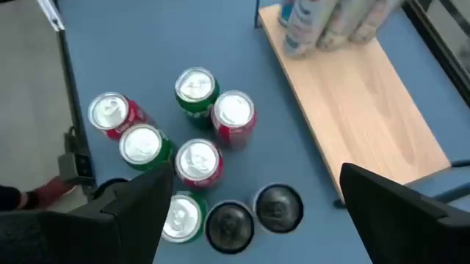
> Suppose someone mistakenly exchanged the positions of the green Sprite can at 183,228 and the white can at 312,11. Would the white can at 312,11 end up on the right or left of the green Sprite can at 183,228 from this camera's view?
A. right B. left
B. left
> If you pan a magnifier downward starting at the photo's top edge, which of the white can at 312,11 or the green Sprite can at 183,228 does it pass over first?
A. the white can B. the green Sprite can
A. the white can
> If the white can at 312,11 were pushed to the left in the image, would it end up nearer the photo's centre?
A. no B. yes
B. yes
